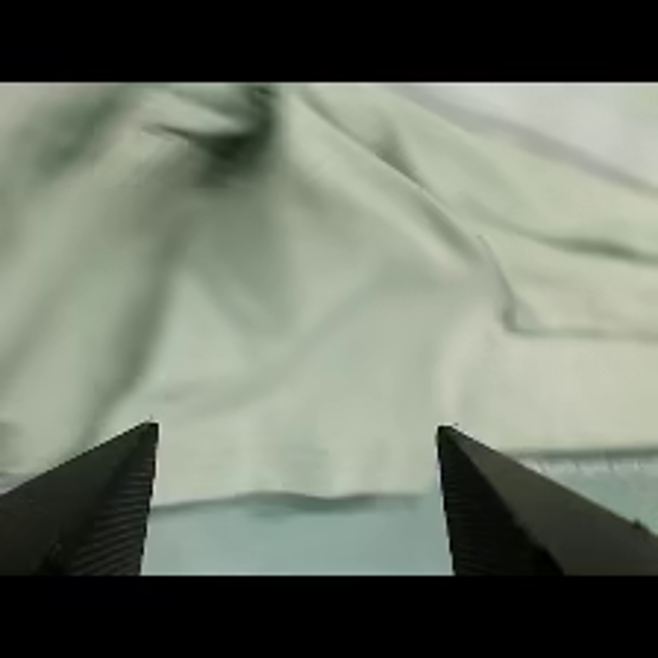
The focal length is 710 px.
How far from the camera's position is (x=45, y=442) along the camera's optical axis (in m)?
0.259

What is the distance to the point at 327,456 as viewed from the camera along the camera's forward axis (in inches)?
12.99

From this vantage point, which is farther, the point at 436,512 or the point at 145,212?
the point at 436,512

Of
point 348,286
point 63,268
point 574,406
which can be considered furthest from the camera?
point 574,406

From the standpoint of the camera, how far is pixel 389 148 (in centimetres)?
31.5

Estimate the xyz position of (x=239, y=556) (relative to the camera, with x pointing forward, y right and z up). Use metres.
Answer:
(0.313, -0.030, -0.096)

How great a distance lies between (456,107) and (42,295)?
204 millimetres

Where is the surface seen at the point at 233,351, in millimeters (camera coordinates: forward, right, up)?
(294, -30, -4)

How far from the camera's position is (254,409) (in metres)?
0.304

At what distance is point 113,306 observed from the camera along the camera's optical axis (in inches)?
10.39

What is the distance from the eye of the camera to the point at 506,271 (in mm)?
370

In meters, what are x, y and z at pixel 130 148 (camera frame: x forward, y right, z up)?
(0.256, -0.064, 0.070)

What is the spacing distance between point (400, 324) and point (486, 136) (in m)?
0.101

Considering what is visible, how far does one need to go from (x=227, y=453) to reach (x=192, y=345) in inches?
2.01

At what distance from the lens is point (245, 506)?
310 mm

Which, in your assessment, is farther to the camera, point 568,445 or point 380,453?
point 568,445

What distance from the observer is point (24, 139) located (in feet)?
0.777

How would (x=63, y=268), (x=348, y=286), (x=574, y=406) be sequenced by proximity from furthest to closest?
1. (x=574, y=406)
2. (x=348, y=286)
3. (x=63, y=268)

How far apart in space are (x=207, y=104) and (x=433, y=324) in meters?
0.154

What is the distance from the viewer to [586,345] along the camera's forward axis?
1.367ft

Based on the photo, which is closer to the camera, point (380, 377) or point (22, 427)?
point (22, 427)

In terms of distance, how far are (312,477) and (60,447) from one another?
0.117 m

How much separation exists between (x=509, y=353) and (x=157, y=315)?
7.94 inches
